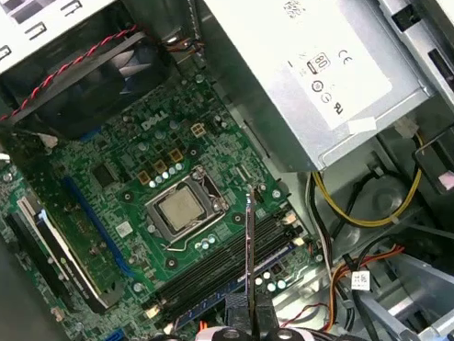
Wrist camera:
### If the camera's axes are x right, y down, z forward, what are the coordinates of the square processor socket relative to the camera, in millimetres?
[-34, 35, 338]

